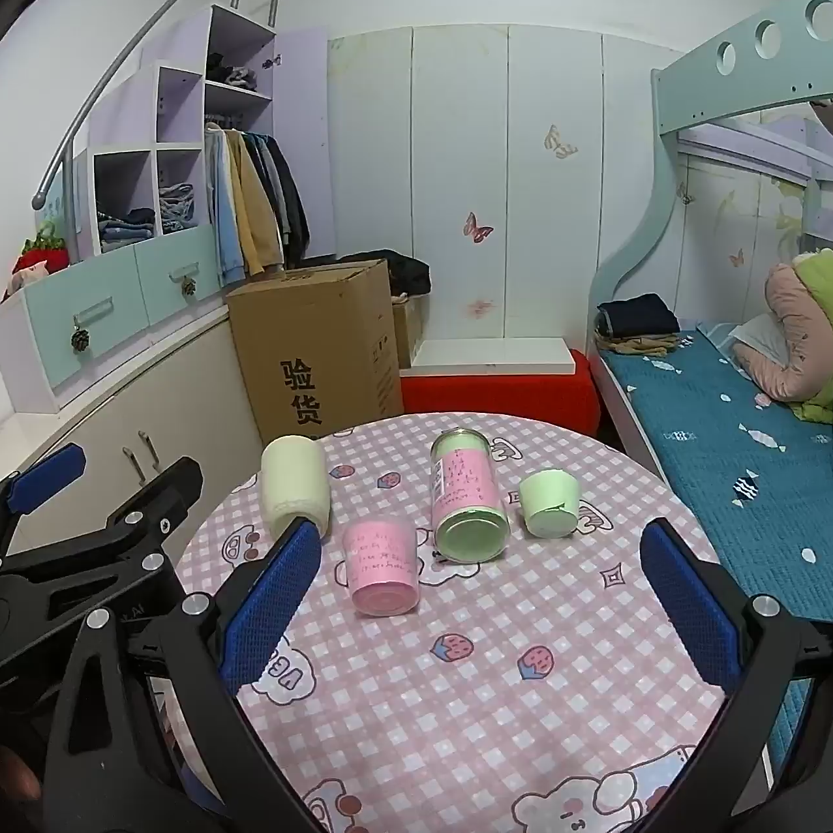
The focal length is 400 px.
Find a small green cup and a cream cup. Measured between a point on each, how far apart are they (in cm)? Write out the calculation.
Small green cup: at (548, 503), depth ≈ 35.2 cm
Cream cup: at (295, 484), depth ≈ 35.7 cm
Difference across the image ≈ 23.9 cm
Depth difference = 35.7 - 35.2 = 0.5 cm
Distance = sqrt(difference across the image^2 + depth difference^2) = sqrt(23.9^2 + 0.5^2) = 23.9 cm
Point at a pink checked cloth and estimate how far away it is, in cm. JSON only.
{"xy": [511, 702], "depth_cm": 23.2}
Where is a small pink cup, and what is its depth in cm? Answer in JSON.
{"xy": [381, 565], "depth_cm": 28.9}
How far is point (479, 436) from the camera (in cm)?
43.6
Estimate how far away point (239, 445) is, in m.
1.131
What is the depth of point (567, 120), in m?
1.304
